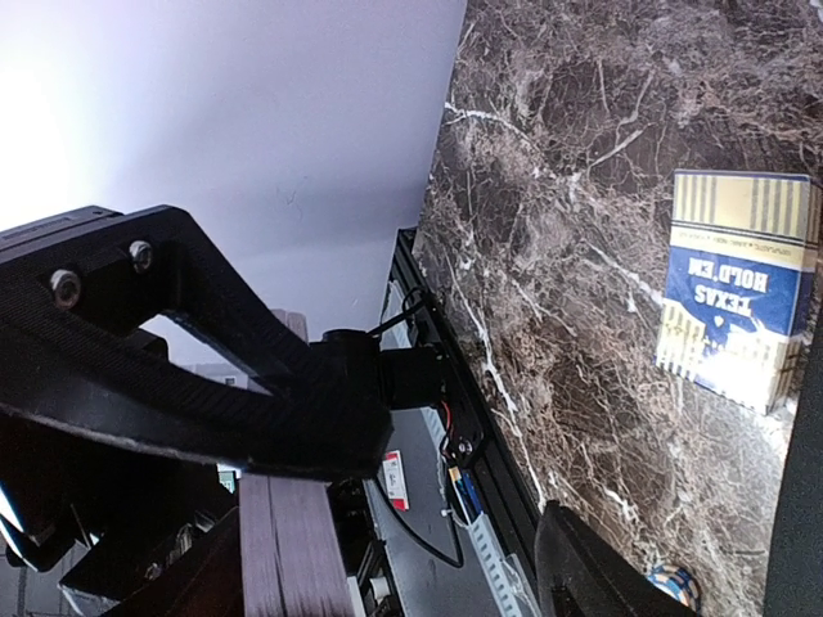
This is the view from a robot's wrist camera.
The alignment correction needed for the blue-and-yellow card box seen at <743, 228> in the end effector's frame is 13.2 cm to the right and 5.9 cm up.
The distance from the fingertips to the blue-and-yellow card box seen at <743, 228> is 16.0 cm.
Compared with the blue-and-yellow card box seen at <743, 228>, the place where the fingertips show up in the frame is lower.
